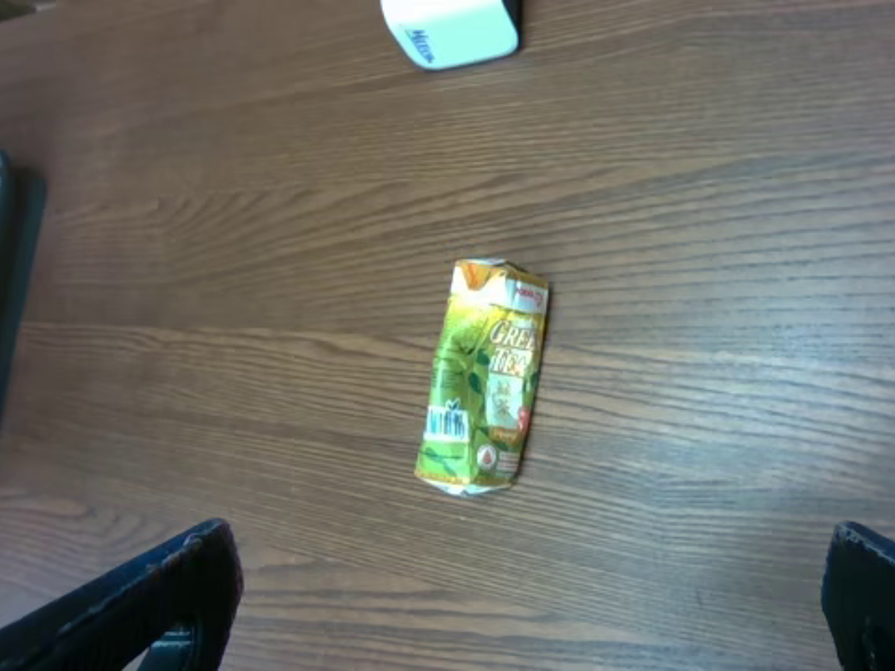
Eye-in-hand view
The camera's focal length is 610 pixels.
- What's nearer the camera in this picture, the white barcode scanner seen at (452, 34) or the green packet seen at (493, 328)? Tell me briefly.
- The green packet is closer.
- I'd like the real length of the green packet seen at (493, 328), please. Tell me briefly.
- I'd guess 13.4 cm.
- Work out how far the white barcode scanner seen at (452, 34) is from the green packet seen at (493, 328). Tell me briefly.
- Somewhere around 22.4 cm.
